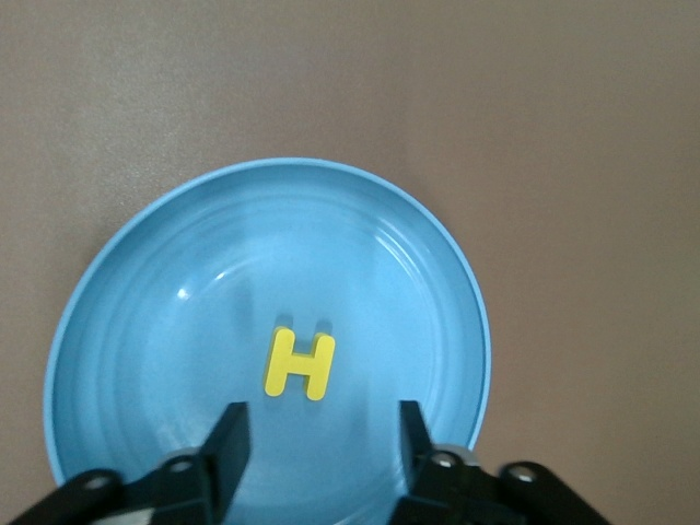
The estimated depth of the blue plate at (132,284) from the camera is 6.8 in.
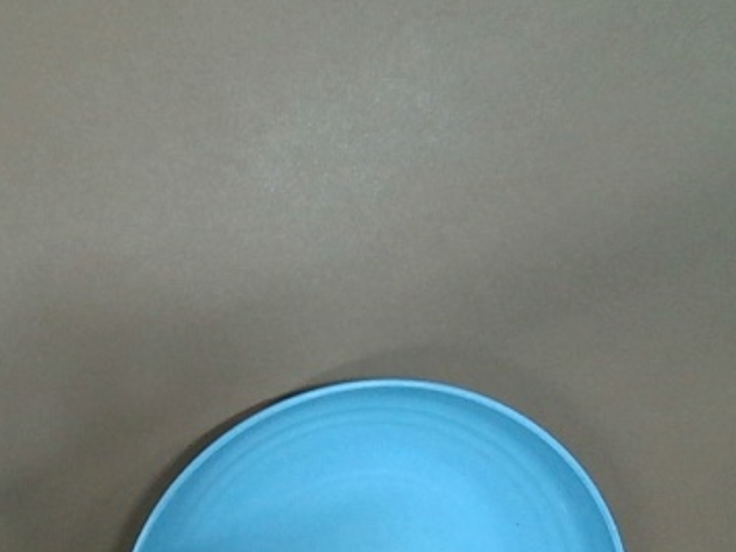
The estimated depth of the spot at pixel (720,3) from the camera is 13.3 in.
